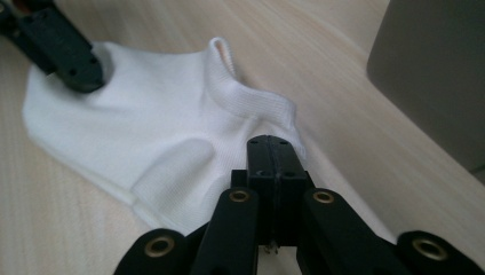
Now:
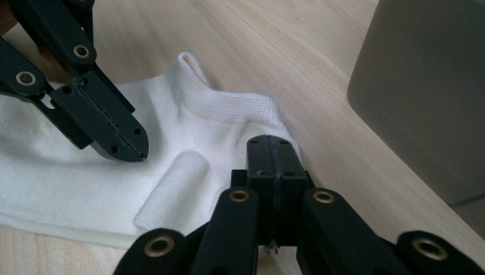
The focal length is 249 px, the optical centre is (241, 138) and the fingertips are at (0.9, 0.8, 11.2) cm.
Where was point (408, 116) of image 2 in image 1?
[429, 84]
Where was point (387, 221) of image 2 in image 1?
[408, 188]
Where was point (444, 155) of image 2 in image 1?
[466, 120]
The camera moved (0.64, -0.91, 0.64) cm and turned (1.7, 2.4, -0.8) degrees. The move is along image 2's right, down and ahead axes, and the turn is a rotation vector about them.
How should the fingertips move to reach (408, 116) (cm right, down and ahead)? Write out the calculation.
Match in image 1: (429, 84)
Lens distortion: small
Without the rotation = (429, 84) rotated by (-1.7, -2.4, 0.8) degrees = (413, 96)
Shift in y = 96 - 116 = -20 px
Pixels from centre = 96 - 138 = -42 px
Depth = (focal length * move down - pixels from centre * move ahead) / shift = (249 * (-0.91) - (-42) * 0.64) / (-20) = (-226.59 - (-26.88)) / (-20) = -199.71 / (-20) = 10.0 cm
Right of the camera = (x - centre x) * depth / focal length = (408 - 241) * 10.0 / 249 = 6.7 cm
Down from the camera = (y - centre y) * depth / focal length = (116 - 138) * 10.0 / 249 = -0.9 cm
From the fingertips = (right, down, depth) - fingertips = (6.7, -0.9, 10.0) - (0.9, 0.8, 11.2) = (5.8, -1.7, -1.2) cm
Between the fingers? no
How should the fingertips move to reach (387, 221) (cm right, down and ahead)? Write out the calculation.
Match in image 1: (408, 188)
Lens distortion: small
Without the rotation = (408, 188) rotated by (-1.7, -2.4, 0.8) degrees = (394, 197)
Shift in y = 197 - 221 = -24 px
Pixels from centre = 197 - 138 = 59 px
Depth = (focal length * move down - pixels from centre * move ahead) / shift = (249 * (-0.91) - 59 * 0.64) / (-24) = (-226.59 - 37.76) / (-24) = -264.35 / (-24) = 11.0 cm
Right of the camera = (x - centre x) * depth / focal length = (387 - 241) * 11.0 / 249 = 6.4 cm
Down from the camera = (y - centre y) * depth / focal length = (221 - 138) * 11.0 / 249 = 3.7 cm
From the fingertips = (right, down, depth) - fingertips = (6.4, 3.7, 11.0) - (0.9, 0.8, 11.2) = (5.5, 2.9, -0.2) cm
Between the fingers? no
